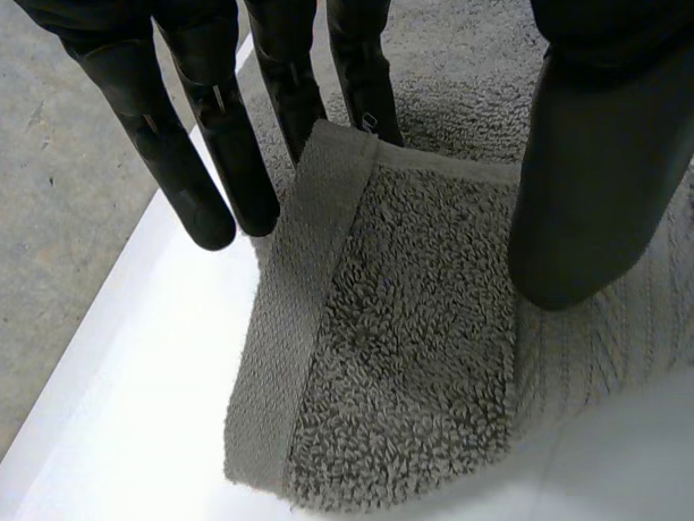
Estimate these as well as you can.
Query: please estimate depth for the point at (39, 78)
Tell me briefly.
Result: 47.2 cm or so.
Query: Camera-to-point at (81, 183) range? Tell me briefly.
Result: 50.7 cm, roughly.
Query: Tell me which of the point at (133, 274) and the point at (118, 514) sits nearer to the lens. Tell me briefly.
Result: The point at (118, 514), it seems.
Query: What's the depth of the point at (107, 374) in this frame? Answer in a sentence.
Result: It's 35.8 cm away.
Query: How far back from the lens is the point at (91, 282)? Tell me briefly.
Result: Approximately 52.4 cm.
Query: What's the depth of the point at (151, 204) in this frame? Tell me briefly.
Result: Depth: 53.6 cm.
